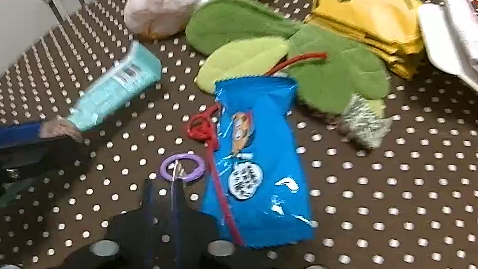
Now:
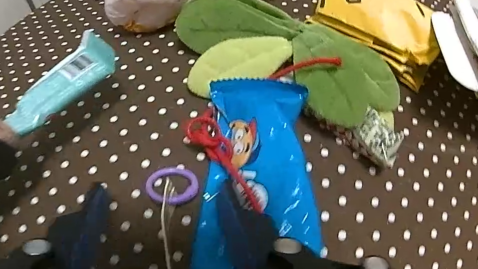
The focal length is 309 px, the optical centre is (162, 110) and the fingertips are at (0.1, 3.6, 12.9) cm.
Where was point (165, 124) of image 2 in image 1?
[178, 117]
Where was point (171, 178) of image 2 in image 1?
[181, 162]
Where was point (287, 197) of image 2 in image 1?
[278, 176]
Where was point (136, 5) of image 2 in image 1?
[151, 15]
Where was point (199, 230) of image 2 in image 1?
[204, 205]
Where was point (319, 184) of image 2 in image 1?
[310, 165]
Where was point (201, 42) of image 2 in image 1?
[208, 45]
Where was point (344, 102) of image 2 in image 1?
[330, 92]
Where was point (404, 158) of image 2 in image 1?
[392, 142]
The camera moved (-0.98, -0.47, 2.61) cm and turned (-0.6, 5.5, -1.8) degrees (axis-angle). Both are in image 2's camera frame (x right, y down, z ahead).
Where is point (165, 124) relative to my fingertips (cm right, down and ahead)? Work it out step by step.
Match in image 1: (178, 117)
Lens distortion: small
Corrected for the turn = (178, 117) rotated by (0.6, -5.5, 1.8) degrees = (148, 114)
Parallax in x = 148 - 165 = -17 px
Pixels from centre = 148 - 162 = -14 px
Depth = (focal length * move right - pixels from centre * move ahead) / parallax = (309 * (-0.98) - (-14) * 2.61) / (-17) = (-302.82 - (-36.54)) / (-17) = -266.28 / (-17) = 15.7 cm
Right of the camera = (x - centre x) * depth / focal length = (165 - 162) * 15.7 / 309 = 0.2 cm
Down from the camera = (y - centre y) * depth / focal length = (124 - 110) * 15.7 / 309 = 0.7 cm
Offset = (right, down, depth) - fingertips = (0.2, 0.7, 15.7) - (0.1, 3.6, 12.9) = (0.1, -2.9, 2.8) cm
Between the fingers? no
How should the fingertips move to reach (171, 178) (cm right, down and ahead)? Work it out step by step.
Match in image 1: (181, 162)
Lens distortion: small
Corrected for the turn = (181, 162) rotated by (0.6, -5.5, 1.8) degrees = (150, 159)
Parallax in x = 150 - 171 = -21 px
Pixels from centre = 150 - 162 = -12 px
Depth = (focal length * move right - pixels from centre * move ahead) / parallax = (309 * (-0.98) - (-12) * 2.61) / (-21) = (-302.82 - (-31.32)) / (-21) = -271.5 / (-21) = 12.9 cm
Right of the camera = (x - centre x) * depth / focal length = (171 - 162) * 12.9 / 309 = 0.4 cm
Down from the camera = (y - centre y) * depth / focal length = (178 - 110) * 12.9 / 309 = 2.8 cm
Offset = (right, down, depth) - fingertips = (0.4, 2.8, 12.9) - (0.1, 3.6, 12.9) = (0.3, -0.8, 0.0) cm
Between the fingers? yes
